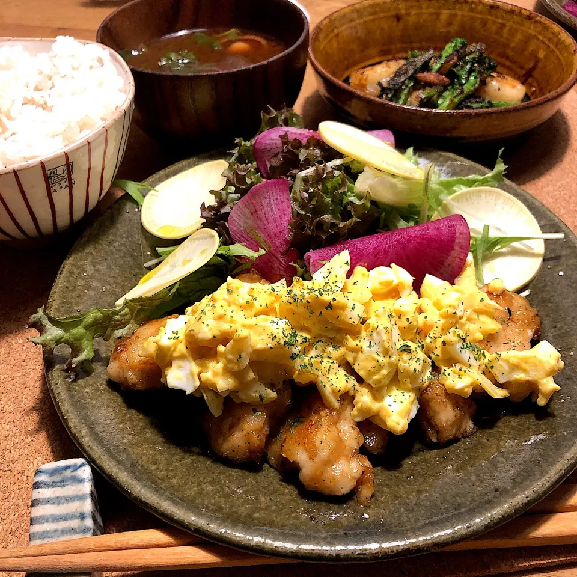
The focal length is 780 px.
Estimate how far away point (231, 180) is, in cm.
41.4
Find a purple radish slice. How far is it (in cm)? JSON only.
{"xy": [407, 249], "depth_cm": 37.3}
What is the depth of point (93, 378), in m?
0.34
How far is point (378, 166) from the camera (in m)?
0.39
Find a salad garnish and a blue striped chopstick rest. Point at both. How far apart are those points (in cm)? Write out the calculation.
Salad garnish: at (298, 223), depth ≈ 38.4 cm
Blue striped chopstick rest: at (64, 502), depth ≈ 31.1 cm
Gap across the image ≈ 15.1 cm
Depth gap = 38.4 - 31.1 = 7.3 cm
Straight-line distance = √(gap across the image² + depth gap²) = √(15.1² + 7.3²) = 16.8 cm
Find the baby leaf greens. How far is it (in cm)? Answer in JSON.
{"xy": [133, 308], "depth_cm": 36.2}
